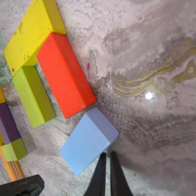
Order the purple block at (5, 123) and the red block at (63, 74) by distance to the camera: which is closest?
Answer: red block
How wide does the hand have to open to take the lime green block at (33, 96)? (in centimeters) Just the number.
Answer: 3.2
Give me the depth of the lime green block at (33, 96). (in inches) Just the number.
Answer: 4.5
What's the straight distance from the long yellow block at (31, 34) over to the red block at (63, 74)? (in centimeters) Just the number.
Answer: 4.8
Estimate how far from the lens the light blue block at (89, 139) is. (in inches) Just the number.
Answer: 3.4
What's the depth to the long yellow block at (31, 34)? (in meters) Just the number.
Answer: 0.095
